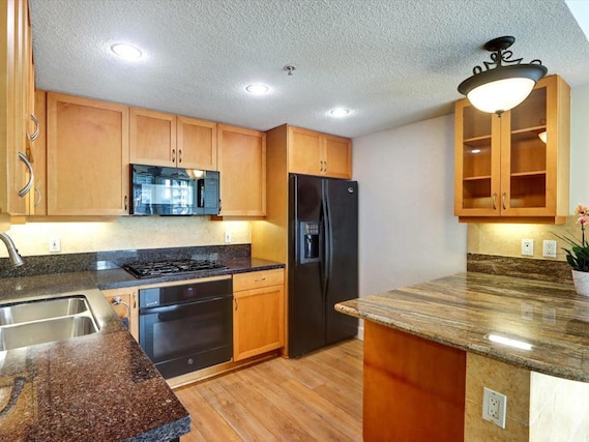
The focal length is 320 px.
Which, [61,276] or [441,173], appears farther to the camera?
[441,173]

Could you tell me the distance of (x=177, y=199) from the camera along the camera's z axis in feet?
8.63

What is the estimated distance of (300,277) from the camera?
3.02 metres

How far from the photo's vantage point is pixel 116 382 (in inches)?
34.4

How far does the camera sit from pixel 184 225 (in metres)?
3.03

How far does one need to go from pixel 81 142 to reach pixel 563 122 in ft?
10.5

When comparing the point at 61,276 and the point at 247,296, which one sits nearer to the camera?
the point at 61,276

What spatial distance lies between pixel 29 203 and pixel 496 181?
2.64 meters

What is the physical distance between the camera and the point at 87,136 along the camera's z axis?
2.28 m

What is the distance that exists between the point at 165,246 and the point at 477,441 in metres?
2.58

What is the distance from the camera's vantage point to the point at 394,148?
3.17m

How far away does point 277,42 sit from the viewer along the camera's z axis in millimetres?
1566

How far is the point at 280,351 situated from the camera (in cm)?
307

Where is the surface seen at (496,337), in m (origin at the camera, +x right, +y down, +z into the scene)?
(0.76, 0.44, 1.24)

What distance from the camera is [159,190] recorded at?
2537 millimetres

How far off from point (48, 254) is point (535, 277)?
3.52 m

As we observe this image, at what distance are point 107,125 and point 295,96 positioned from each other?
4.66 feet

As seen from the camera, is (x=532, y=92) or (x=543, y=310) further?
(x=532, y=92)

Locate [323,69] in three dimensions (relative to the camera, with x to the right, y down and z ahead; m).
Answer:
(0.16, -0.87, 1.87)

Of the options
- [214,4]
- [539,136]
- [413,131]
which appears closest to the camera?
[214,4]

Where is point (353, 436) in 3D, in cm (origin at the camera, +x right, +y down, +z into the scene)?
(36, 132, 199)

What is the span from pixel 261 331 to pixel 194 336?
63cm

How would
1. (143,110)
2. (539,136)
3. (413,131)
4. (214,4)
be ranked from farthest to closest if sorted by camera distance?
(413,131) → (143,110) → (539,136) → (214,4)
